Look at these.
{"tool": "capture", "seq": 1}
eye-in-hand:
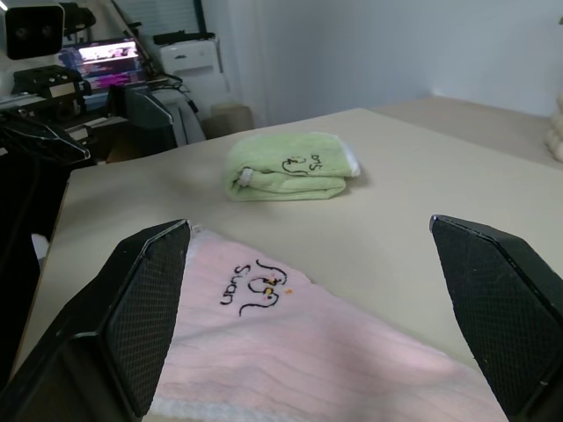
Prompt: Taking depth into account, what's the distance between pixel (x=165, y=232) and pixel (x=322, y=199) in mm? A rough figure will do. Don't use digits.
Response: three hundred fifty-five millimetres

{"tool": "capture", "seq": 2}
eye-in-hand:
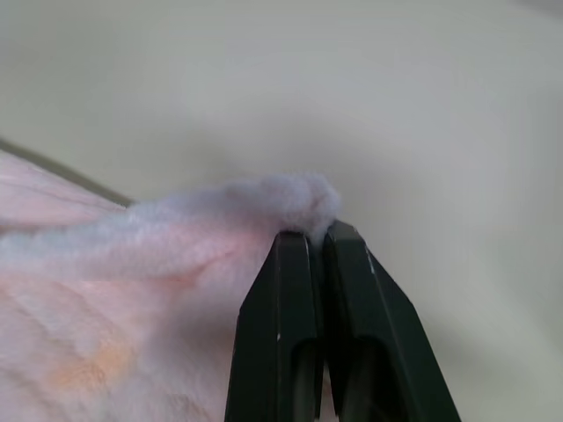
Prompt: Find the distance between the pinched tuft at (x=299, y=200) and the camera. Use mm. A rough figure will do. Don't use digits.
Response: ninety millimetres

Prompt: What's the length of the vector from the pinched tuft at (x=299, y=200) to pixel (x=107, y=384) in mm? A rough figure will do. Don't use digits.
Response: seventy-four millimetres

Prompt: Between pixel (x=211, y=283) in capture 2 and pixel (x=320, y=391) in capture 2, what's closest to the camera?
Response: pixel (x=320, y=391) in capture 2

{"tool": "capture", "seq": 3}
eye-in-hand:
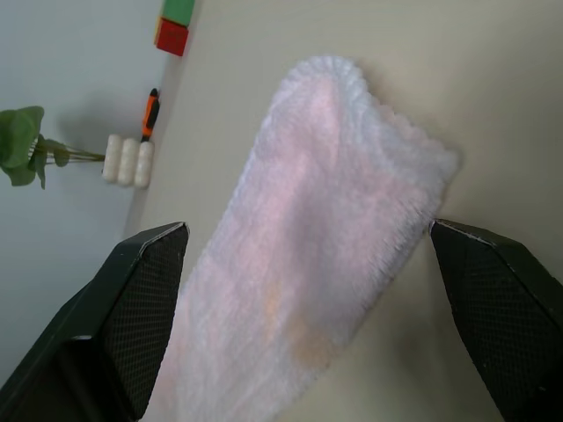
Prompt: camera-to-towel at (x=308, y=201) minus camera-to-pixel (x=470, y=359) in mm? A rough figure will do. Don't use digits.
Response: fifty-seven millimetres

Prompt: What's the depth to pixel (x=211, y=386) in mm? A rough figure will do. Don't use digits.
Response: one hundred ninety-nine millimetres

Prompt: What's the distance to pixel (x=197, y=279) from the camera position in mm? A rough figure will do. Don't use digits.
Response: two hundred forty-three millimetres

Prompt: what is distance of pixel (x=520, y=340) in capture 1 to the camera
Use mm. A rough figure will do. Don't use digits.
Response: sixty-five millimetres

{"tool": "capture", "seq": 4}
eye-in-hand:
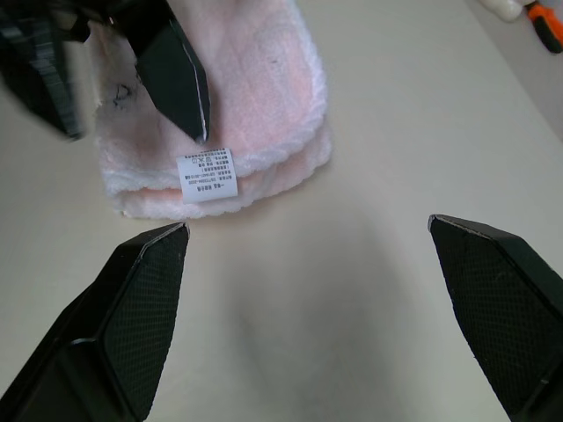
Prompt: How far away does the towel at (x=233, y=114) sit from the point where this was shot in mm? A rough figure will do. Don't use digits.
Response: two hundred seven millimetres

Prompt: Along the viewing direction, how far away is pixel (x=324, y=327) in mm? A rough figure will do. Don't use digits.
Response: one hundred ninety-three millimetres

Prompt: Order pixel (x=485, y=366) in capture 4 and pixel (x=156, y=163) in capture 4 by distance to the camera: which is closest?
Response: pixel (x=485, y=366) in capture 4

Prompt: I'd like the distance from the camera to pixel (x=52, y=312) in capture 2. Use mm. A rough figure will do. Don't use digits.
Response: one hundred three millimetres

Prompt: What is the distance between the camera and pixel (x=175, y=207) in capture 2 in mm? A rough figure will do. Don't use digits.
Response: ninety-seven millimetres

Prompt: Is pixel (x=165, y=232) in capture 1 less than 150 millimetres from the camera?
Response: yes

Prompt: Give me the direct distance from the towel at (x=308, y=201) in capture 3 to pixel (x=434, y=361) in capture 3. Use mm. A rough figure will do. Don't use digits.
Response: seventy-one millimetres

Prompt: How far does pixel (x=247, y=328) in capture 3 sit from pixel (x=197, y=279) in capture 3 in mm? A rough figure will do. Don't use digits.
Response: eighty-two millimetres

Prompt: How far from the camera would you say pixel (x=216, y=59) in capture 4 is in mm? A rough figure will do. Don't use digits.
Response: two hundred thirteen millimetres

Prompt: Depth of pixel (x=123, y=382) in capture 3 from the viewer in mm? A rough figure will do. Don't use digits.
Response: sixty-one millimetres

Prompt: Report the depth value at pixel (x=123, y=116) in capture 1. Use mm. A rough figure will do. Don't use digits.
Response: two hundred fifty-seven millimetres

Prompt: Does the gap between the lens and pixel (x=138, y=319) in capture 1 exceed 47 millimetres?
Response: yes

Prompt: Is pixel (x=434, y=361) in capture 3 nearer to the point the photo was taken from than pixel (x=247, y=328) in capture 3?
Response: yes

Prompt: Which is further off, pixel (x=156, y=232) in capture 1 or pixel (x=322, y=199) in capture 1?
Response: pixel (x=322, y=199) in capture 1

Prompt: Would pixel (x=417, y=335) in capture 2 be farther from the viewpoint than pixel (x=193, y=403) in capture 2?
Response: no

